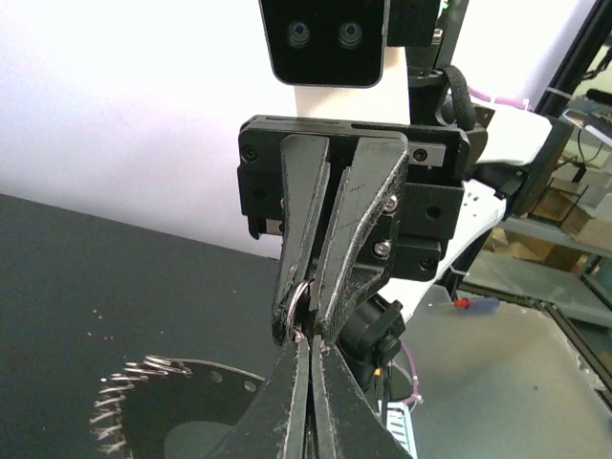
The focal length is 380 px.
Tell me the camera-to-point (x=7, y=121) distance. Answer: 66.0 cm.
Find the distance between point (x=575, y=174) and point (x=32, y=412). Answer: 88.4 cm.
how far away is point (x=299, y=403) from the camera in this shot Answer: 6.4 cm.
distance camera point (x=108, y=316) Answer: 49.8 cm.
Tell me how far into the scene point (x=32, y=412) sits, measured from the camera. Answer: 37.3 cm.
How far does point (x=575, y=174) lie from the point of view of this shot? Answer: 69.1 cm.
